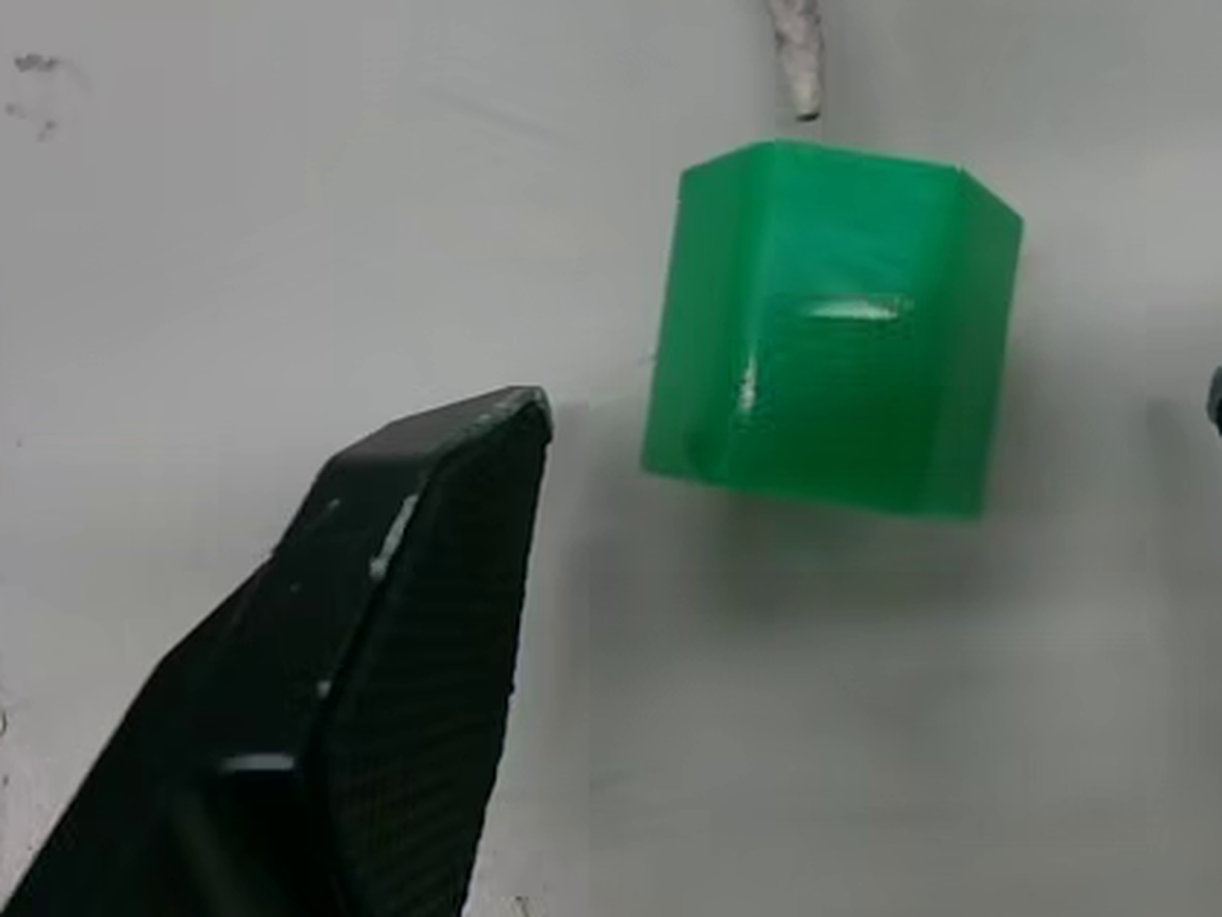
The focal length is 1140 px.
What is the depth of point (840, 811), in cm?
10.8
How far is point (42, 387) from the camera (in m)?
0.112
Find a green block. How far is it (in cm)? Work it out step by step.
Position in the image: (843, 280)
Edges: (810, 496), (859, 151)
Size in pixels = √((859 − 810)² + (496 − 151)²) = 348 px
Real size ≈ 2.7 cm
Distance from the camera = focal length × real size ÷ size in pixels = 1140 × 2.7 ÷ 348 = 8.8 cm
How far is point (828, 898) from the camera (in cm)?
10.7
